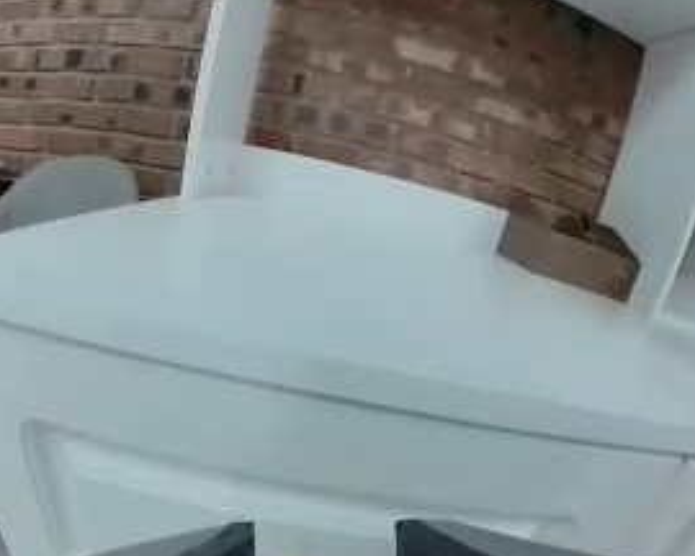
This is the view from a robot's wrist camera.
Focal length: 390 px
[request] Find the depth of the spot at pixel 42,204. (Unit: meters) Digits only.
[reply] 0.620
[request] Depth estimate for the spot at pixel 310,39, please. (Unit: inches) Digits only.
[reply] 27.5
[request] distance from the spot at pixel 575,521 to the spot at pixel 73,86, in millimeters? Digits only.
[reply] 1022
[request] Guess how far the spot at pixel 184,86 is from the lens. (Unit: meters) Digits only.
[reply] 0.709
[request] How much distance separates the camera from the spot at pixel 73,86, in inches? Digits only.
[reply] 27.1
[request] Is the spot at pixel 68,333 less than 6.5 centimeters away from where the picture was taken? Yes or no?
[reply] No
